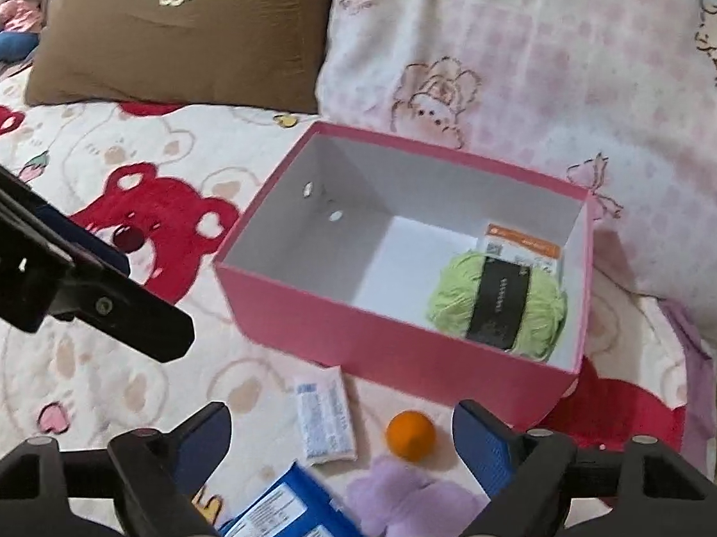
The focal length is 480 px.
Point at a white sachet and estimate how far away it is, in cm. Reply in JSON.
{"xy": [324, 423], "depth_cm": 36.4}
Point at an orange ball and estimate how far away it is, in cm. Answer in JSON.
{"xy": [411, 436], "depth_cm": 33.4}
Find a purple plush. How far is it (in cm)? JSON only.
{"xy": [414, 500], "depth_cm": 31.2}
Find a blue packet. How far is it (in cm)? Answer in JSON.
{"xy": [286, 512], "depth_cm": 32.3}
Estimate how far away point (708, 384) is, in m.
0.36
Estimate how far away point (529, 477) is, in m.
0.08
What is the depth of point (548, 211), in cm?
42.5
